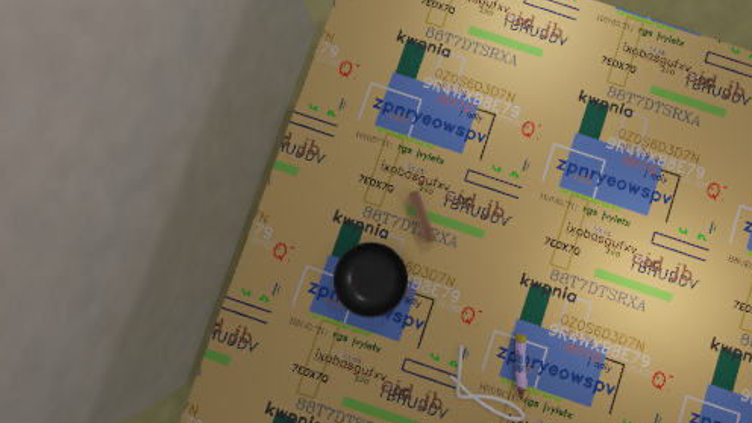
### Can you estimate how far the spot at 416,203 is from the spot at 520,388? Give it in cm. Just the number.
36.0

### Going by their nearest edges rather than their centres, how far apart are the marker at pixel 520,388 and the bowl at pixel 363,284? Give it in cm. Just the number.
20.5

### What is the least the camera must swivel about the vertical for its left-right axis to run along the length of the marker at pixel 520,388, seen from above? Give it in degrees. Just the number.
89

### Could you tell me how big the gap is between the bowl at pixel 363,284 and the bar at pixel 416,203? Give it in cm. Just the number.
5.0

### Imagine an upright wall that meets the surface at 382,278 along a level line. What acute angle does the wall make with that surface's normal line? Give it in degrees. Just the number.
1

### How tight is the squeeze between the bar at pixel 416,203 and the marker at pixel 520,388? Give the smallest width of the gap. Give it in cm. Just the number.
21.4

